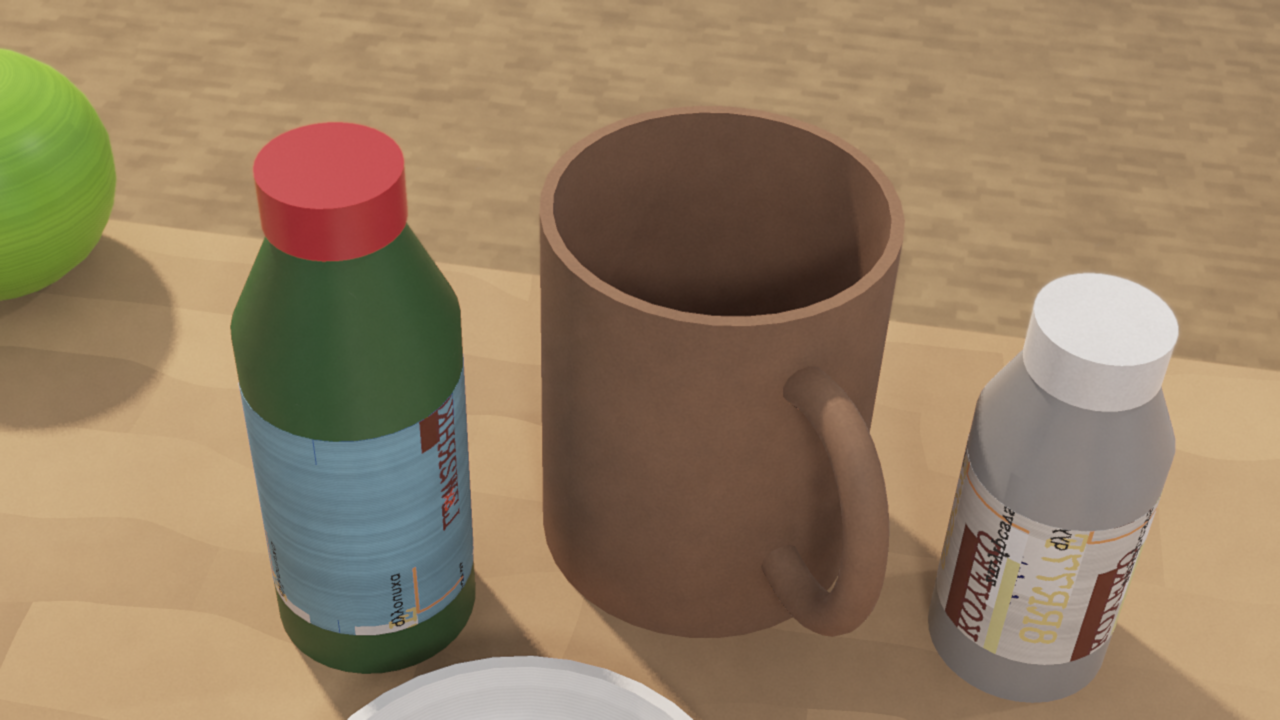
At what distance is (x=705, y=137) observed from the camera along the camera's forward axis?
41.2 centimetres

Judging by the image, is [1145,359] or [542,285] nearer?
[1145,359]

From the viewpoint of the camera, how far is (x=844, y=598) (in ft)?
1.192

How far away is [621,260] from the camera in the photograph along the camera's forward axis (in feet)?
1.407

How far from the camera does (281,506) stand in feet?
1.223

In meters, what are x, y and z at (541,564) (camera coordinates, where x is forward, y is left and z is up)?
(0.433, 0.026, -0.053)

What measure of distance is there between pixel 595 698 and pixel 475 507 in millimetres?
87

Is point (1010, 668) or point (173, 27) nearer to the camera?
point (1010, 668)

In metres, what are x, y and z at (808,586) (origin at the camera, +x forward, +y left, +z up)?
(0.391, -0.040, -0.053)

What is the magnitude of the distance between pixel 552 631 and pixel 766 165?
0.420 ft

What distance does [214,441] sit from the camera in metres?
0.462

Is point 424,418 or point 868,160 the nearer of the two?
point 424,418

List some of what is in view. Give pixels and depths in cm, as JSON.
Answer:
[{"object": "bottle", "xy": [1057, 492], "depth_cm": 35.7}]

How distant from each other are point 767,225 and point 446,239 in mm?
1462

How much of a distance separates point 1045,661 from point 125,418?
258 mm

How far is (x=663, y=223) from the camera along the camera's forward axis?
1.401 feet

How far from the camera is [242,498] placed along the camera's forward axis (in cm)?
44.7

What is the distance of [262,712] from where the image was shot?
1.298ft
